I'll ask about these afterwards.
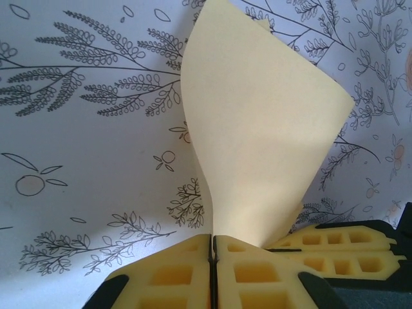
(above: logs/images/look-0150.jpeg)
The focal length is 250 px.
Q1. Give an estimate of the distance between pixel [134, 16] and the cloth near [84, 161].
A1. 5.9 centimeters

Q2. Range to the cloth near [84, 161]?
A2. 9.6 centimeters

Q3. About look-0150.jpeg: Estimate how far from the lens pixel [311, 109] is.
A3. 13.4 centimeters

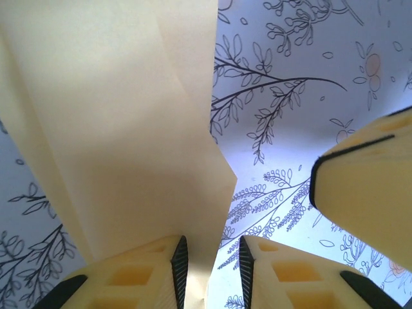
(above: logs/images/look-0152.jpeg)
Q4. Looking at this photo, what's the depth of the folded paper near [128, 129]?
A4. 7.5 centimeters

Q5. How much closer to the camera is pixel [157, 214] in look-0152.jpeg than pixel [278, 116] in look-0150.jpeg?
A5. 4.1 centimeters

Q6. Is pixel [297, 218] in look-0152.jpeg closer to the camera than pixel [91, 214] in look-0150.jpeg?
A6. No

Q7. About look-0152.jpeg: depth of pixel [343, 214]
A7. 6.5 centimeters

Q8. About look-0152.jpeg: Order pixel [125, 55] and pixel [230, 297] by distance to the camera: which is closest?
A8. Pixel [125, 55]

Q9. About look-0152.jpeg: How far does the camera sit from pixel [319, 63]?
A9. 11.3 centimeters

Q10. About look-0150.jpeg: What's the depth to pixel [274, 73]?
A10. 12.1 centimeters

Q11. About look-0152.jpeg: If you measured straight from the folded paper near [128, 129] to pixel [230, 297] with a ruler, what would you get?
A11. 8.6 centimeters

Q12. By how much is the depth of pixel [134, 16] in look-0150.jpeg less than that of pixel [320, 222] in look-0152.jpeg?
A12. 3.6 centimeters

